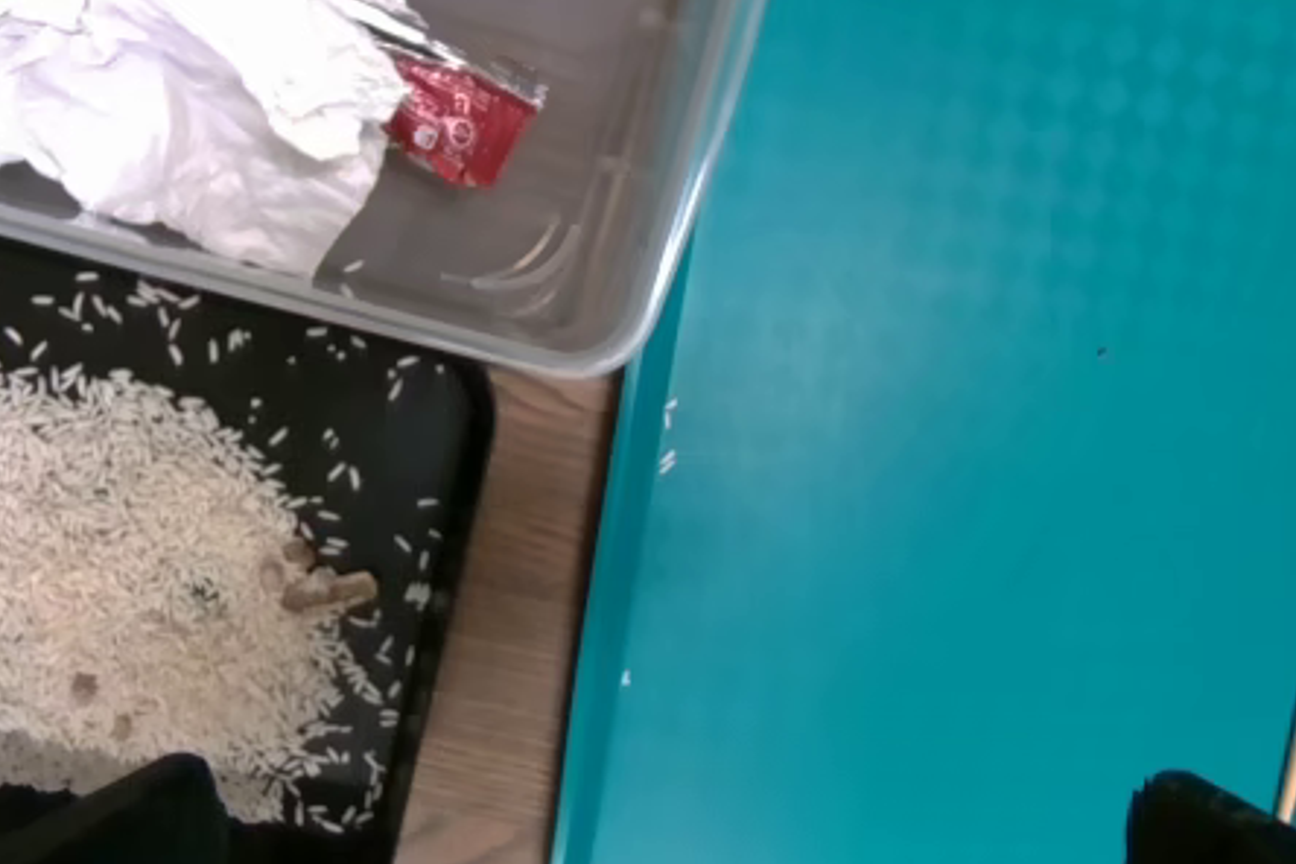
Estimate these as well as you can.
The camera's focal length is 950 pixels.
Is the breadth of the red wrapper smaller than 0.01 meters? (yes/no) no
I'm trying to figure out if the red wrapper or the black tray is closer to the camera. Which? red wrapper
